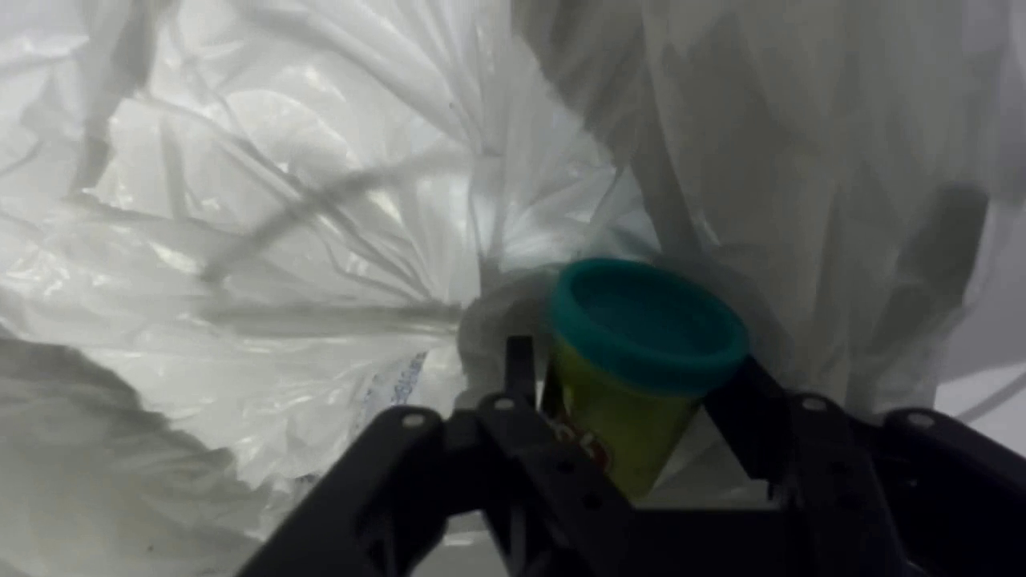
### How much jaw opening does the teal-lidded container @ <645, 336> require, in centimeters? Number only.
4.3

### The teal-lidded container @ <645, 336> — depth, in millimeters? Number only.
150

